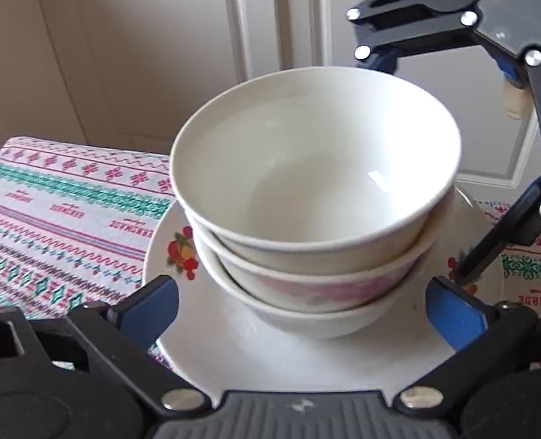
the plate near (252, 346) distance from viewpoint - 7.8 inches.
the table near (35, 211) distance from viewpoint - 12.0 inches.
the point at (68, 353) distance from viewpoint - 3.7 inches.
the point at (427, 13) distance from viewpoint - 6.9 inches.
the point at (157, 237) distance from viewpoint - 8.1 inches.
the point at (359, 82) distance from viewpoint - 6.9 inches.
